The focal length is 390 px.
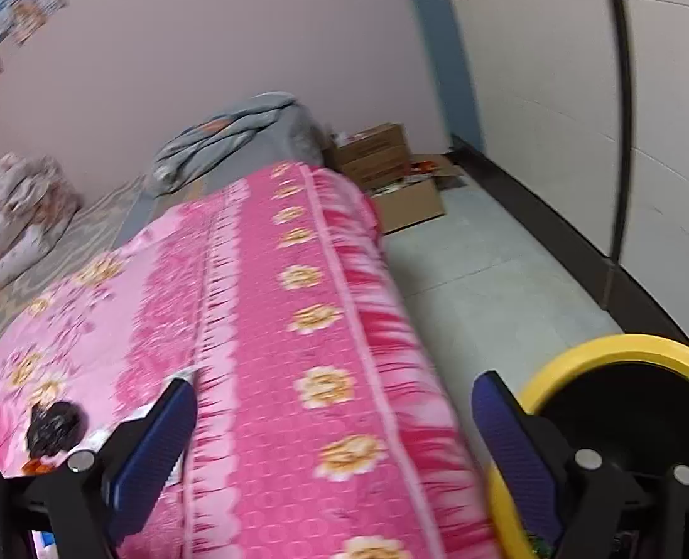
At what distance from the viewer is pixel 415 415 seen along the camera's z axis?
12.62 inches

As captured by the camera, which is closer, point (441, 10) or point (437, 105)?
point (441, 10)

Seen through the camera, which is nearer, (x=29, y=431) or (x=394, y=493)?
(x=394, y=493)

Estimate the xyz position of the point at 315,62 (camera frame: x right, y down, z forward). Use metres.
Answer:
(-0.118, -0.922, 1.453)

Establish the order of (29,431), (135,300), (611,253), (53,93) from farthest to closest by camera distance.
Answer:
(53,93) > (611,253) > (135,300) > (29,431)

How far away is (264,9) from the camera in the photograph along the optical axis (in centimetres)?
128.0

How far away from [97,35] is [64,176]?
73.2 cm

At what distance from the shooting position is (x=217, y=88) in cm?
145.3

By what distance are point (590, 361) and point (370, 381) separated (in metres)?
0.216

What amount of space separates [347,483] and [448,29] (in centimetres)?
145.9

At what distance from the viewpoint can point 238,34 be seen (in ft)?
4.361

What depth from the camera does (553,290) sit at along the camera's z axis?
1064 mm

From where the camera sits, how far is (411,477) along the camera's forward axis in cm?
25.7

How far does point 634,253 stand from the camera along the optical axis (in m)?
0.710

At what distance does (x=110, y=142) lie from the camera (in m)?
1.486

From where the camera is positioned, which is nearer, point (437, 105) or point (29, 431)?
point (29, 431)

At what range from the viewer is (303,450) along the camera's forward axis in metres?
0.292

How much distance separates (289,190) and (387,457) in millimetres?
537

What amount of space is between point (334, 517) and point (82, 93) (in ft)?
6.214

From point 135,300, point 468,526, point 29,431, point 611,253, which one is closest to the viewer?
point 468,526

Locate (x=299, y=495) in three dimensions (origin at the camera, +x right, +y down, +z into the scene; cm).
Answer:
(-3.3, 16.3, 25.7)

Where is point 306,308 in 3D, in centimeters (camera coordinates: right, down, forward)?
(-4.2, 3.3, 42.9)

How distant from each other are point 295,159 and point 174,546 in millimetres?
901
